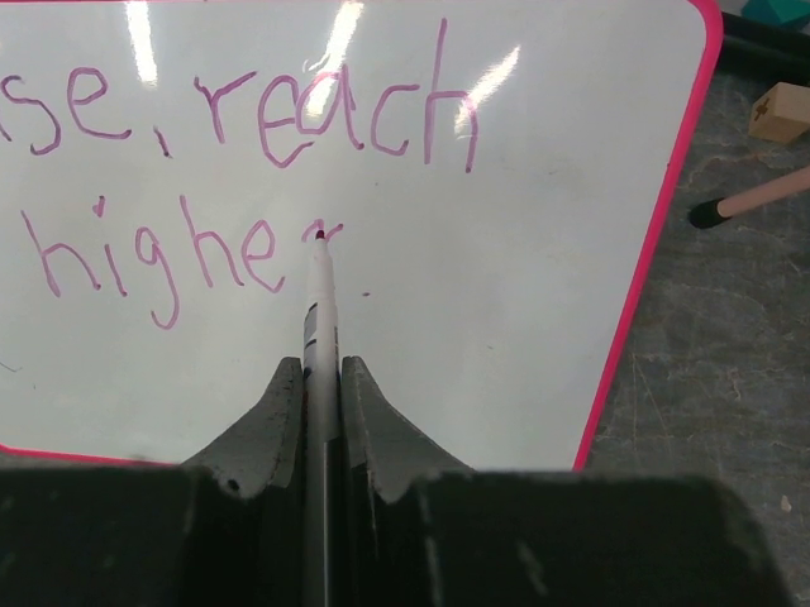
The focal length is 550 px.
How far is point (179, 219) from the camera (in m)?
0.28
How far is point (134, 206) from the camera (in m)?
0.28
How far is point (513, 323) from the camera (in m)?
0.29
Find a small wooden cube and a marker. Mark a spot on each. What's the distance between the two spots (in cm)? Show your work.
Small wooden cube: pixel (786, 108), depth ≈ 41.0 cm
Marker: pixel (320, 319), depth ≈ 15.4 cm
Difference in the image plane ≈ 38.0 cm
Depth difference = 41.0 − 15.4 = 25.6 cm
Distance = √(difference in the image plane² + depth difference²) = √(38.0² + 25.6²) = 45.8 cm
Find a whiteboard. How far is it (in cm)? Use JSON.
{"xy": [104, 154], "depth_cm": 27.0}
